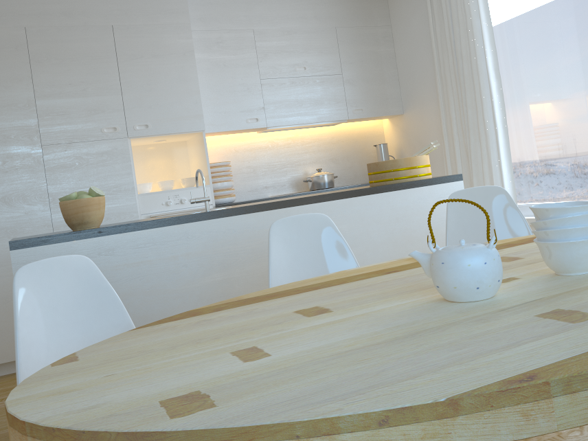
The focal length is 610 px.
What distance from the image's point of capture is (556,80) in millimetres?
4158

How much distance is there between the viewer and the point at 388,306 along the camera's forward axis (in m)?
1.32

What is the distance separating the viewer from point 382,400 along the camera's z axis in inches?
30.8

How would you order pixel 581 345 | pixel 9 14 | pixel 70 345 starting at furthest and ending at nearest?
pixel 9 14 → pixel 70 345 → pixel 581 345

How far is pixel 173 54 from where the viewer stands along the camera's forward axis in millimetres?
4661

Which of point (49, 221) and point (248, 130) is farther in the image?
point (248, 130)

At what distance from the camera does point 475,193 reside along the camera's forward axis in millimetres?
2600

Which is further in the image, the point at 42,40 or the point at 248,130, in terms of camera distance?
the point at 248,130

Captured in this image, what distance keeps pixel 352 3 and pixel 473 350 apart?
5091 mm

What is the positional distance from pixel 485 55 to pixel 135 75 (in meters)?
2.64

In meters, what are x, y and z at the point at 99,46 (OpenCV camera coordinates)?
(-1.44, -1.29, 4.45)

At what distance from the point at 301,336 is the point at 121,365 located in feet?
1.11

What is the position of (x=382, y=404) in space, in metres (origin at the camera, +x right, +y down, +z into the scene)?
(0.11, 0.23, 0.77)

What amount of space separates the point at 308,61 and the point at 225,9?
33.2 inches

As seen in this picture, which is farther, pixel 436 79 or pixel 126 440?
pixel 436 79

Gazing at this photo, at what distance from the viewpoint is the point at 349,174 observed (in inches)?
233

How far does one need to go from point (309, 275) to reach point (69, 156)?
2.73m

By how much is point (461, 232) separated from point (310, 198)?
2.83 ft

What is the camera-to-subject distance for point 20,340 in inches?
66.2

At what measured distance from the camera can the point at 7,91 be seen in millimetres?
4208

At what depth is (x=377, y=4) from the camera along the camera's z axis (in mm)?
5617

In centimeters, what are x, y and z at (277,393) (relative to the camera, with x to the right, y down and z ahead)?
(-2, 24, 86)

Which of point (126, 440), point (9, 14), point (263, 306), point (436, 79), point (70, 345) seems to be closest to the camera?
point (126, 440)
